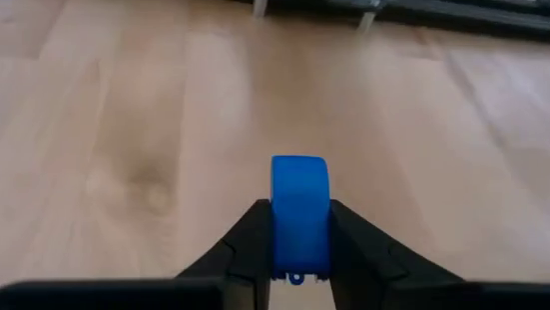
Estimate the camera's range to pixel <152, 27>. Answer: 9.8 in
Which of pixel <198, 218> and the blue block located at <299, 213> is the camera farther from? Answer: Pixel <198, 218>
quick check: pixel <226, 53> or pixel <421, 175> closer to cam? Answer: Pixel <421, 175>
